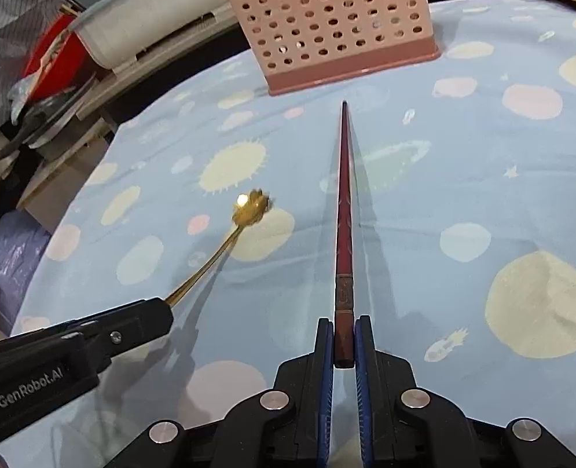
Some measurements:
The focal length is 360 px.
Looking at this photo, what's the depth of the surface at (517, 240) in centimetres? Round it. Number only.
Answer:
14
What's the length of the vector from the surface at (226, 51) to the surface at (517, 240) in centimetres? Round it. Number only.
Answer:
70
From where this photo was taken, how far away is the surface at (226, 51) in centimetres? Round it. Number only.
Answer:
68
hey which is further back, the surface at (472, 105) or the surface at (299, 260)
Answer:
surface at (472, 105)
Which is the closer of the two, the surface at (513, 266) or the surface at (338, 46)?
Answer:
surface at (513, 266)
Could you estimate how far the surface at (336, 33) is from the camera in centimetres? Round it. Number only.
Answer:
31
